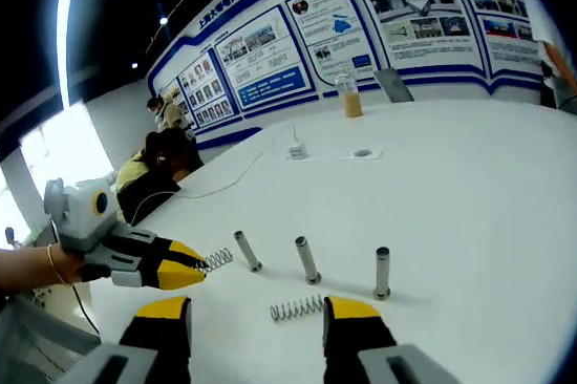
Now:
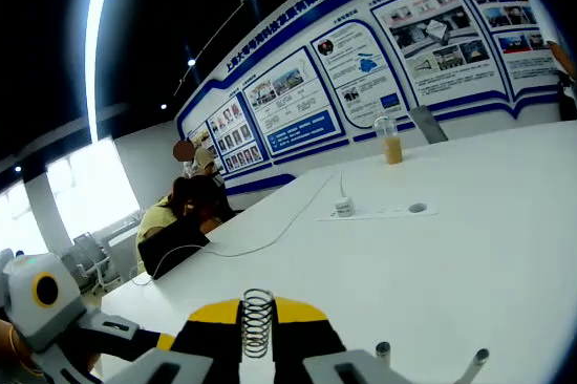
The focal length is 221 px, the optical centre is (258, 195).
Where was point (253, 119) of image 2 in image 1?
[224, 74]
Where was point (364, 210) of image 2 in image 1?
[316, 154]
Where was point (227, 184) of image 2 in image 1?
[198, 138]
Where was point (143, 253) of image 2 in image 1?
[121, 203]
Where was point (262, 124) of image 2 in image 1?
[233, 79]
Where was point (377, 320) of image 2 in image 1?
[312, 237]
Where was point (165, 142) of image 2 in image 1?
[136, 101]
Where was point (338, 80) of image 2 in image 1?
[310, 38]
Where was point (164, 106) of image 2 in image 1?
[135, 65]
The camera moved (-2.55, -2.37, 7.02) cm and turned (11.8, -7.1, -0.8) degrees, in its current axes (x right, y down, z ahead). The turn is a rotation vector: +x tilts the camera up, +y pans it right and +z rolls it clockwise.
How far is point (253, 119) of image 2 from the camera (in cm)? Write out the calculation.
In image 1: (224, 74)
Lens distortion: too large to triangulate
Depth: about 298.0 cm
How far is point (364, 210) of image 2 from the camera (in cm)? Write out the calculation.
In image 1: (316, 154)
Lens distortion: too large to triangulate
Depth: about 46.4 cm
